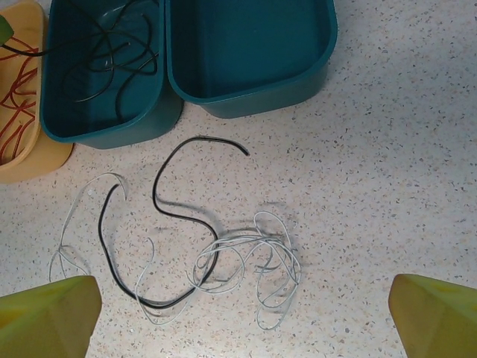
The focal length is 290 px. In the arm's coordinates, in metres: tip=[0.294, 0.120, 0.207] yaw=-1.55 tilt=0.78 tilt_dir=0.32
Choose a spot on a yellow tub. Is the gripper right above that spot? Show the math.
Yellow tub: pixel (42, 154)
Going straight down, the gripper lands at: (303, 273)
Error right in the picture ≈ -0.295 m
Error up in the picture ≈ 0.138 m
Picture right, in the arm's axes = (cos(yaw), sin(yaw)) = (cos(-1.55), sin(-1.55)) = (0.021, -1.000)
Picture up, in the arm's axes = (-sin(yaw), cos(yaw)) = (1.000, 0.021)
Move = error right × picture right + error up × picture up = -0.295 × (0.021, -1.000) + 0.138 × (1.000, 0.021) = (0.132, 0.298) m
Goal = tip + move = (0.294, 0.120) + (0.132, 0.298) = (0.426, 0.418) m
Length of the move = √(0.132² + 0.298²) = 0.326 m
Lined up (within 0.02 m)? 0.326 ≥ 0.02, so no
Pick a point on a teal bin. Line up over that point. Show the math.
Teal bin: pixel (244, 57)
Going straight down, the gripper lands at: (303, 273)
Error right in the picture ≈ -0.050 m
Error up in the picture ≈ 0.241 m
Picture right, in the arm's axes = (cos(yaw), sin(yaw)) = (cos(-1.55), sin(-1.55)) = (0.021, -1.000)
Picture up, in the arm's axes = (-sin(yaw), cos(yaw)) = (1.000, 0.021)
Move = error right × picture right + error up × picture up = -0.050 × (0.021, -1.000) + 0.241 × (1.000, 0.021) = (0.240, 0.055) m
Goal = tip + move = (0.294, 0.120) + (0.240, 0.055) = (0.534, 0.175) m
Length of the move = √(0.240² + 0.055²) = 0.246 m
Lined up already (within 0.02 m)? 0.246 ≥ 0.02, so no
